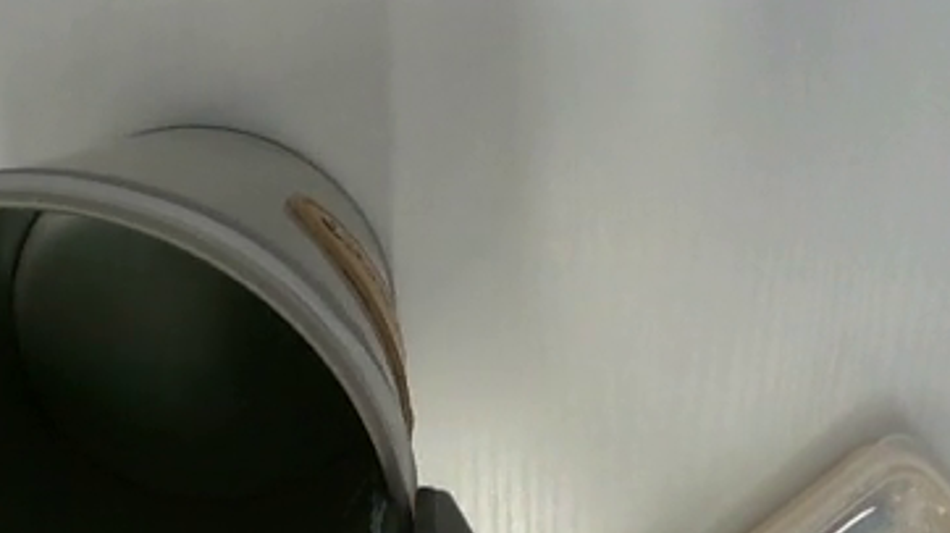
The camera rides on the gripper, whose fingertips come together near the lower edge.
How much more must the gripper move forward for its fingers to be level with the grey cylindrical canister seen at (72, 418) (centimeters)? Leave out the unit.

7.7

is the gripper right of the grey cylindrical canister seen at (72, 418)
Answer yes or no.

Yes

